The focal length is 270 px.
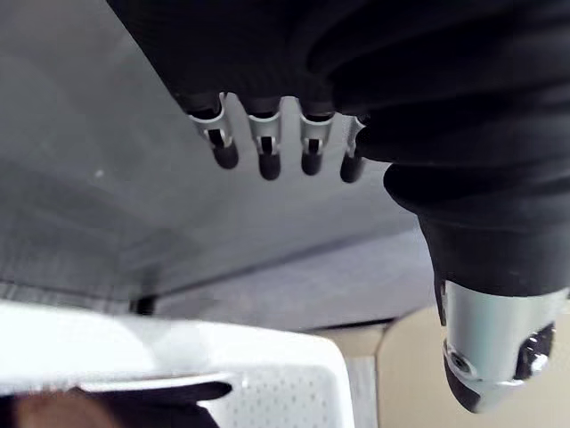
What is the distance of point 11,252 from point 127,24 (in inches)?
15.20

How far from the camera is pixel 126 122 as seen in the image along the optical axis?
0.550 ft

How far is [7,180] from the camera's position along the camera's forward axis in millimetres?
205

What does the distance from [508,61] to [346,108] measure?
0.109ft

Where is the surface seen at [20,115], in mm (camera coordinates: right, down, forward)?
(-160, -64, 157)

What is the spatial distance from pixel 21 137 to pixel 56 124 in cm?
3.1

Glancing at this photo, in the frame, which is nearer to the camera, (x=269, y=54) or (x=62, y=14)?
(x=269, y=54)

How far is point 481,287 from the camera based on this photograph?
0.263 feet

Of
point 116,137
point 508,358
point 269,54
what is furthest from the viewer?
point 116,137

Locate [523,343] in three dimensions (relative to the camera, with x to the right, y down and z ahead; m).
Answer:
(0.075, 0.039, 0.087)

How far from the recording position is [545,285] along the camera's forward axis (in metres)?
0.070

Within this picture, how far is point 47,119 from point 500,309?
0.241 m

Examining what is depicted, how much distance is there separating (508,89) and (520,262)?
0.044m

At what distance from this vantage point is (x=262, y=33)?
6.3 cm

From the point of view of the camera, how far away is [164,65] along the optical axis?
0.076 metres

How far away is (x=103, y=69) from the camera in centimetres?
13.8

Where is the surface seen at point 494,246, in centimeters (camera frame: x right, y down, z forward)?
(5.1, 0.6, 6.7)

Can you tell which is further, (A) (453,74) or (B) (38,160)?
(B) (38,160)

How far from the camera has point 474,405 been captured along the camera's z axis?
0.118 metres

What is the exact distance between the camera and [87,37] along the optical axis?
124 millimetres

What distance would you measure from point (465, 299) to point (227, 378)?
0.096 meters

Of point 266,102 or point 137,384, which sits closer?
point 137,384

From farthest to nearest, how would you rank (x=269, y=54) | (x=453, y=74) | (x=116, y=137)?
(x=116, y=137) > (x=269, y=54) > (x=453, y=74)
